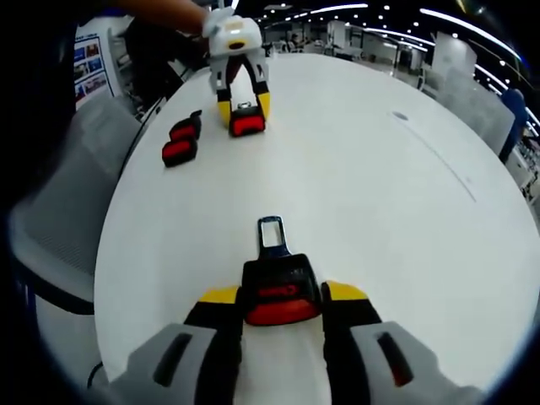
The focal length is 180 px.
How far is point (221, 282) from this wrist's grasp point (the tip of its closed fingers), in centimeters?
4.9

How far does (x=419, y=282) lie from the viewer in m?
0.112

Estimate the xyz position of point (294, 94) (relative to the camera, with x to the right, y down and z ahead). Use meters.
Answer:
(0.045, -0.270, 0.367)

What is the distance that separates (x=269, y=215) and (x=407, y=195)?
16.6 centimetres

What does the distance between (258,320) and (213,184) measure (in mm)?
155

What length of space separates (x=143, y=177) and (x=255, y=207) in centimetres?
20.3

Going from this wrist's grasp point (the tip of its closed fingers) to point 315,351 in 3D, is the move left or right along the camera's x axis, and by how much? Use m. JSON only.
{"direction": "right", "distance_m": 0.025}

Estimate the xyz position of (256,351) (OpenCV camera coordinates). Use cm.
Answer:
(-1.4, 10.4, 9.7)

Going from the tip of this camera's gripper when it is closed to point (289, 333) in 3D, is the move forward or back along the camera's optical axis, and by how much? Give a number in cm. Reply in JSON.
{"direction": "back", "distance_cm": 2.0}

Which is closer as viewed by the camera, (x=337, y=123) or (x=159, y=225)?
(x=159, y=225)

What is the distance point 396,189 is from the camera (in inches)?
6.97

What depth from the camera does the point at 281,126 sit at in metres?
0.266

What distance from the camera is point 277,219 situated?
0.159 m

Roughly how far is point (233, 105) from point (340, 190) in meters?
0.319

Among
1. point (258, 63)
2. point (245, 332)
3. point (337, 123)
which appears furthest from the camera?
point (337, 123)

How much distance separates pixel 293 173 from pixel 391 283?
15.3cm

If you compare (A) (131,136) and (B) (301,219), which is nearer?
(B) (301,219)

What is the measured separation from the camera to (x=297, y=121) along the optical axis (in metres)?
0.275

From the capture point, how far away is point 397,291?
11.2 cm

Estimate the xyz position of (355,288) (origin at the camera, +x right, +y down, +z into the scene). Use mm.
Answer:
(45, 47, 87)

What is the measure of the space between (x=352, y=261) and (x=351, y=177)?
0.101 metres

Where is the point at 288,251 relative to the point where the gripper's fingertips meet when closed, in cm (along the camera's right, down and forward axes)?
(0.6, -2.6, 1.3)

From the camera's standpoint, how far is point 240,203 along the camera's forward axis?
0.583 ft

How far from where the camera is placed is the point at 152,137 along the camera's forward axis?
0.311 meters

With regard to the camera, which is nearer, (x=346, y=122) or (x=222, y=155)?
(x=222, y=155)

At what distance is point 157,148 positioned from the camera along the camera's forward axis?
0.273m

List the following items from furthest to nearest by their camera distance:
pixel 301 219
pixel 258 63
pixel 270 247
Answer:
pixel 258 63 → pixel 301 219 → pixel 270 247
